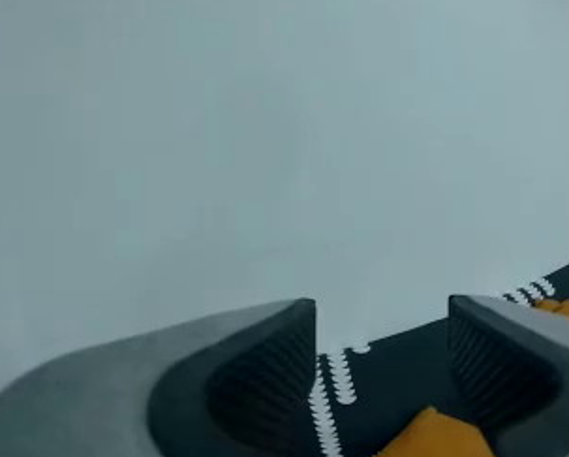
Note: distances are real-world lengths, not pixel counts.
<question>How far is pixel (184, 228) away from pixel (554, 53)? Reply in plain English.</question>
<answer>Measured point to point, pixel (184, 228) and pixel (554, 53) are 139.4 centimetres apart.</answer>
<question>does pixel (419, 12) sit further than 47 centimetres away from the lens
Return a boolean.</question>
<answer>true</answer>
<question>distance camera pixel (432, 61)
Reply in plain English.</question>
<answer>The image puts pixel (432, 61) at a depth of 63.1 centimetres.</answer>
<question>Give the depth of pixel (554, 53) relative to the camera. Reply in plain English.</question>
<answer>The z-distance from the camera to pixel (554, 53) is 61.1 centimetres.</answer>
